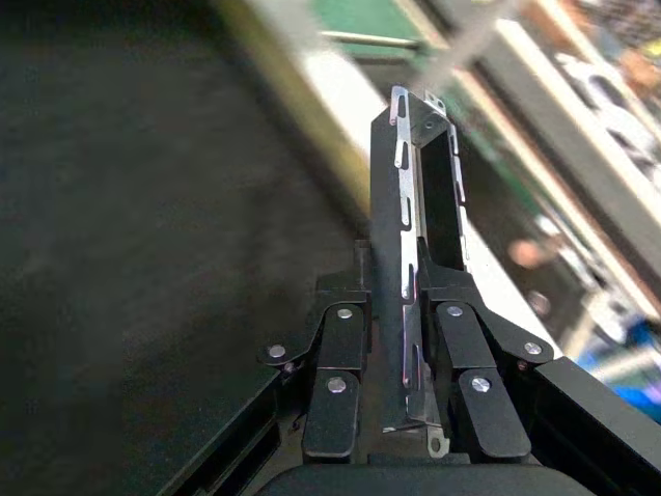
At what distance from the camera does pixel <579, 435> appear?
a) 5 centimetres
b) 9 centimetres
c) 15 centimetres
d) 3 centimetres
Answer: b
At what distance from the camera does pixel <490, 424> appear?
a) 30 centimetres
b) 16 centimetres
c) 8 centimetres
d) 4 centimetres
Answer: c
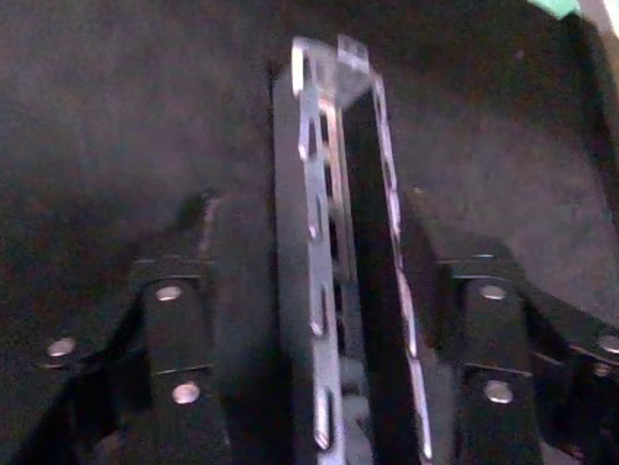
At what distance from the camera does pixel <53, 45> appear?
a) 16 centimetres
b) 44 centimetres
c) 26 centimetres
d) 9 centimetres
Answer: a
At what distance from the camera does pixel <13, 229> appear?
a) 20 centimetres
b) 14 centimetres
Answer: b
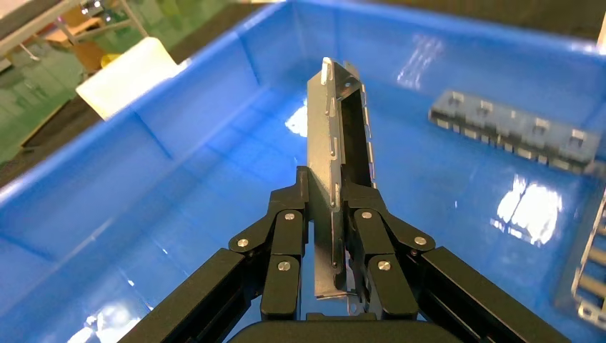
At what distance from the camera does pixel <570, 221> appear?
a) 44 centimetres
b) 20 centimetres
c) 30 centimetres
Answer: b
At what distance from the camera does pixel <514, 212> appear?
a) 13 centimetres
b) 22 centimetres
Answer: b
